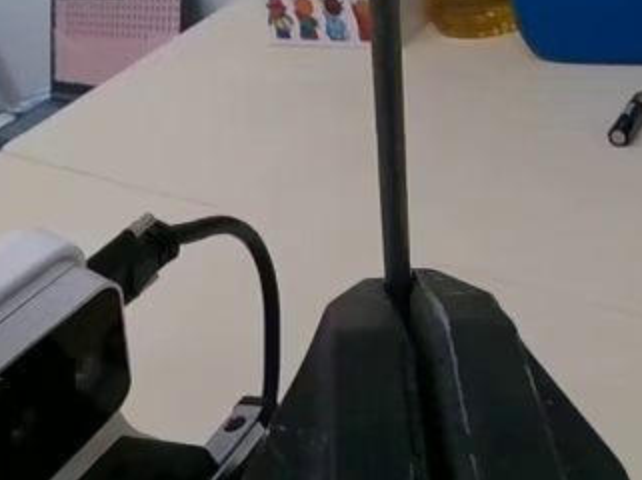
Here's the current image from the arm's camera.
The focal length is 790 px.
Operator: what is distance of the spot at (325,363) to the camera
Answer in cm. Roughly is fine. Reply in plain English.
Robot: Seen from the camera, the spot at (325,363) lies at a depth of 8 cm.
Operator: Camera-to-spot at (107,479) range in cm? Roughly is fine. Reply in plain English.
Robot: The spot at (107,479) sits 19 cm from the camera.
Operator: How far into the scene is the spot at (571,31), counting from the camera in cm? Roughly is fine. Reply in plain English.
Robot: The spot at (571,31) lies at roughly 56 cm from the camera.
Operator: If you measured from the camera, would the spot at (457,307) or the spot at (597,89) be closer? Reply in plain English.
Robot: Out of the spot at (457,307) and the spot at (597,89), closest to the camera is the spot at (457,307).
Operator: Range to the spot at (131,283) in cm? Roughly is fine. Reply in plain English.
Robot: The spot at (131,283) lies at roughly 20 cm from the camera.
